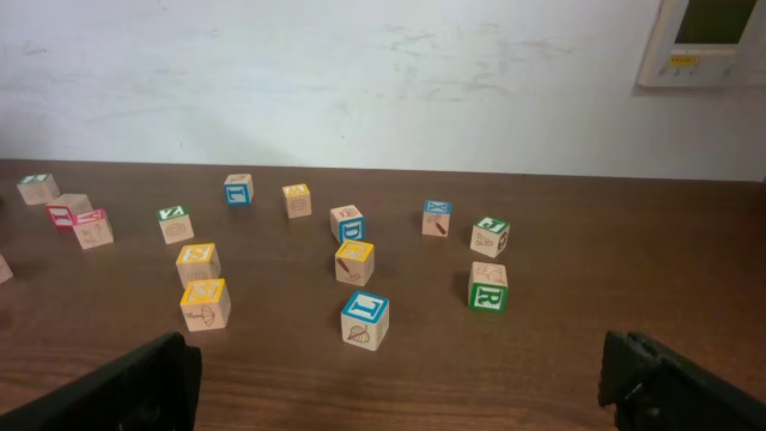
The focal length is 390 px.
Q1. Suppose each object is pasted where the other one was. Is the wooden cube seen at x=206, y=303 now to the left or right of the blue-faced cube seen at x=347, y=219?
Options: left | right
A1. right

Q2. If you subtract the horizontal image position of the blue-faced cube seen at x=347, y=219 from that of the wooden cube seen at x=206, y=303, measured from the left edge, is the result positive?
Options: no | yes
A2. no

Q3. Would packing the green-faced cube seen at x=487, y=283 away shrink the tally of items right of the gripper in the camera's view?
Options: yes | no
A3. yes

